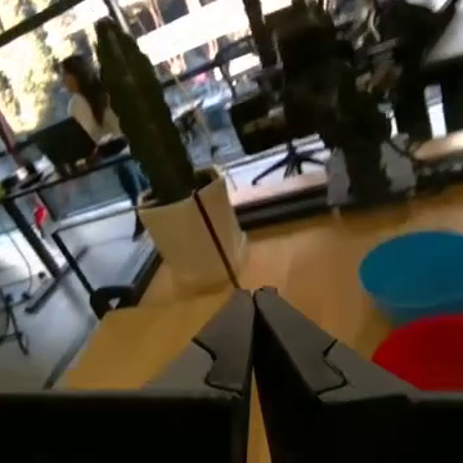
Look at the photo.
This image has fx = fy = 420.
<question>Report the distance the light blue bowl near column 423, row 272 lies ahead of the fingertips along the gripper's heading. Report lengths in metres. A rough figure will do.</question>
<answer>roughly 0.31 m</answer>
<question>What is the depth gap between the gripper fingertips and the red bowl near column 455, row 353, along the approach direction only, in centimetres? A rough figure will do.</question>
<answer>roughly 19 cm</answer>
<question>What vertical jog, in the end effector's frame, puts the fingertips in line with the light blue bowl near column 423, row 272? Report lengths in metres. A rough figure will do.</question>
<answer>down by 0.13 m</answer>
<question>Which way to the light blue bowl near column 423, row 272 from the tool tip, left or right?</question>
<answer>right</answer>
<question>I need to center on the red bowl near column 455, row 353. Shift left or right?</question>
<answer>right</answer>
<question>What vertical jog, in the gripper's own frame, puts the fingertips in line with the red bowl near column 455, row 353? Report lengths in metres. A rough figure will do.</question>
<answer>down by 0.15 m</answer>
